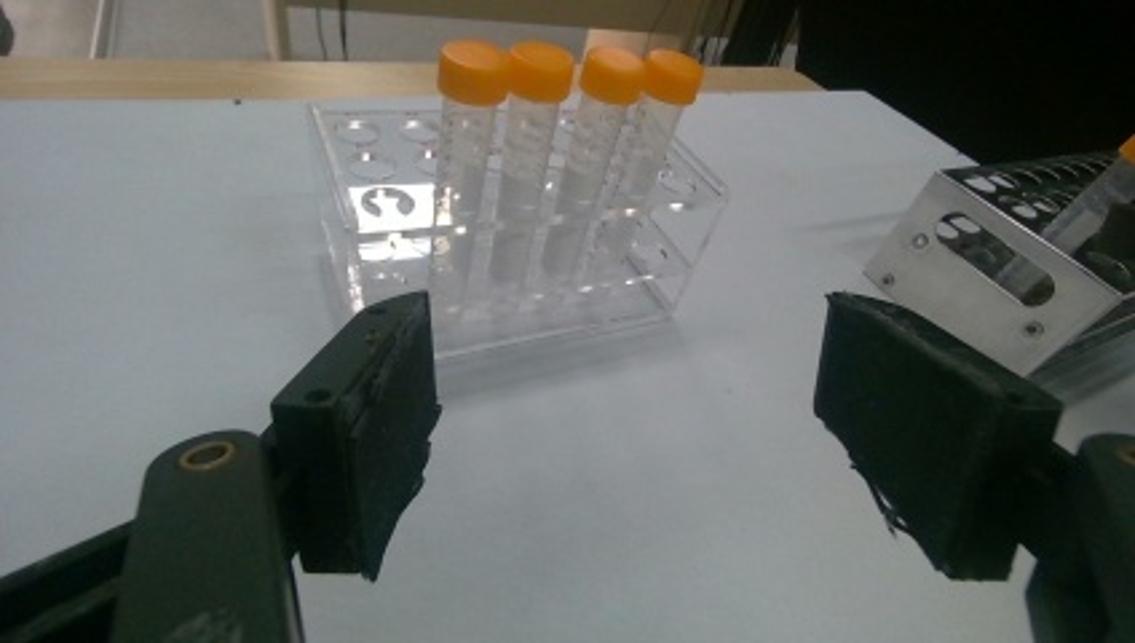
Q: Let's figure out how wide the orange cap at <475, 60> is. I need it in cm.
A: 1.9 centimeters
